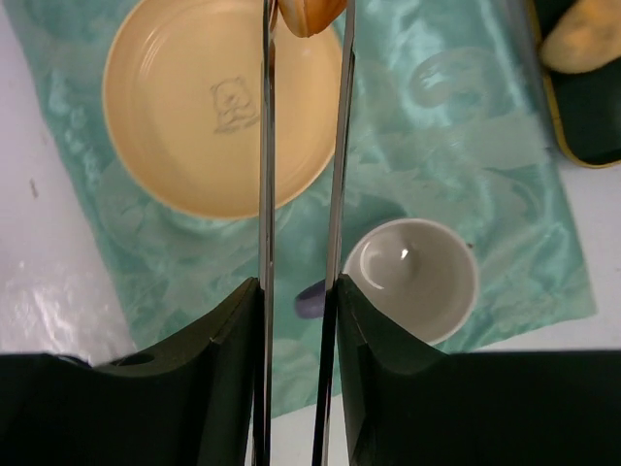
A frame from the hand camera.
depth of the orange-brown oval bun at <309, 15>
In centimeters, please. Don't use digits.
twenty centimetres
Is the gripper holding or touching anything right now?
It seems to be holding a rounded orange-brown object at the tips of its two long metal fingers.
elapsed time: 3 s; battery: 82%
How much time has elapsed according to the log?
3 s
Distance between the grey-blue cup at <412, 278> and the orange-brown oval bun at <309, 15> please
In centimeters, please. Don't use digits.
twenty-one centimetres
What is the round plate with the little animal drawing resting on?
A shiny teal-green cloth
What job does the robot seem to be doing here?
It seems to be moving a small orange-brown item over a table set with a plate and a cup.
